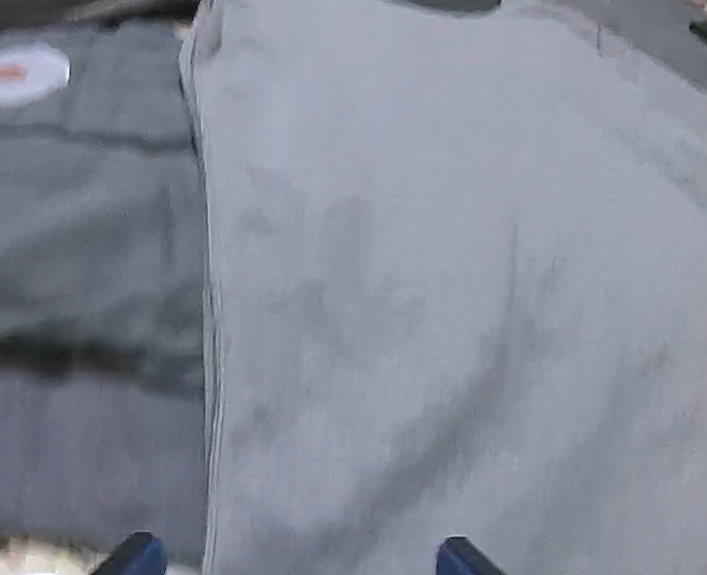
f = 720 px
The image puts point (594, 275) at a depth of 31cm.
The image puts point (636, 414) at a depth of 25cm.
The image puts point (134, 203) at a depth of 26cm.
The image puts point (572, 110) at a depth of 48cm.
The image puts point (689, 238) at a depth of 37cm.
